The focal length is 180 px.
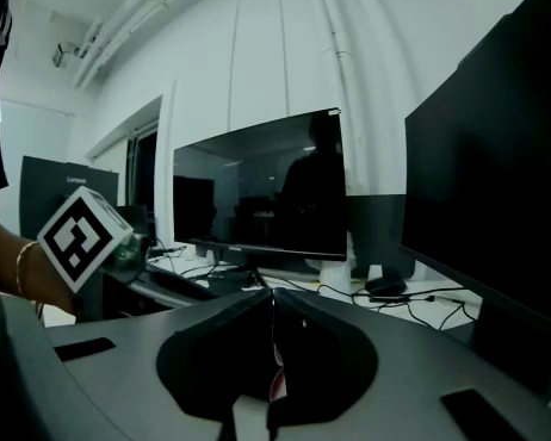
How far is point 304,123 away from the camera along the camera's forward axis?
40.3 cm

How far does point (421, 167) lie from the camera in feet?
0.991

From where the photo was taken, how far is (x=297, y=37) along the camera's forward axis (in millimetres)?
595

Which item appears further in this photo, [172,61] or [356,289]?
[172,61]

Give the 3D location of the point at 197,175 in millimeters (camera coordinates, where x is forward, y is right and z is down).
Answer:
(573, -267, -150)

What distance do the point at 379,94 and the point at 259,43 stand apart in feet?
2.193

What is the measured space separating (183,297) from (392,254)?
503 mm

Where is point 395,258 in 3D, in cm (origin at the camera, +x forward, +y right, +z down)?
(44.7, 32.8, 10.8)

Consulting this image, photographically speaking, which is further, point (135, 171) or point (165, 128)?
point (135, 171)

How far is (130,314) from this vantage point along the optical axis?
11.9cm

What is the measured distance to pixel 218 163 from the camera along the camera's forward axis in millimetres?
528

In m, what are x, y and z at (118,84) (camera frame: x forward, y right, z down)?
(1.321, -1.821, -1.531)

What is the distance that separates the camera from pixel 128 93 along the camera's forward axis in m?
1.195

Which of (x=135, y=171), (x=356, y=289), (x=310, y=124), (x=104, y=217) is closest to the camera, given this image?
(x=104, y=217)

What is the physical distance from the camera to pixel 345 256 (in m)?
0.399

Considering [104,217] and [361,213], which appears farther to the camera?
[361,213]

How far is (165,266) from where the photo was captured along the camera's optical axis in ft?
2.133

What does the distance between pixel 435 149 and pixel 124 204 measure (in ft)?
7.242

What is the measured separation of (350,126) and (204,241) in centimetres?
60.4

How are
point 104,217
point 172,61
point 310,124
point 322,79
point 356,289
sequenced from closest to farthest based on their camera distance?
point 104,217
point 310,124
point 356,289
point 322,79
point 172,61

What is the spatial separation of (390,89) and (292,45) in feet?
1.636

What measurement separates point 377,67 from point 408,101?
0.195 metres

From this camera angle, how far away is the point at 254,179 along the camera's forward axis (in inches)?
18.84
